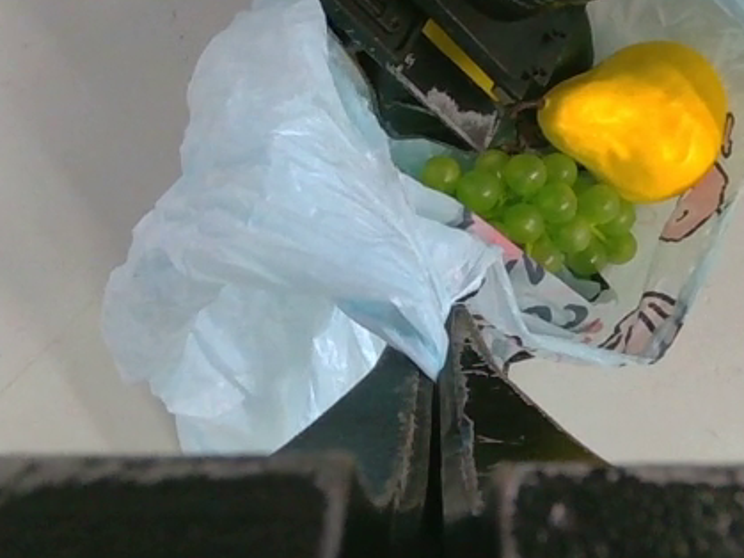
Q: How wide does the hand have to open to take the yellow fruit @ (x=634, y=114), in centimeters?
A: About 6.8 centimeters, judging by the image.
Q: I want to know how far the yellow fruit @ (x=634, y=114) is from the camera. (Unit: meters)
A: It's about 0.320 meters away.
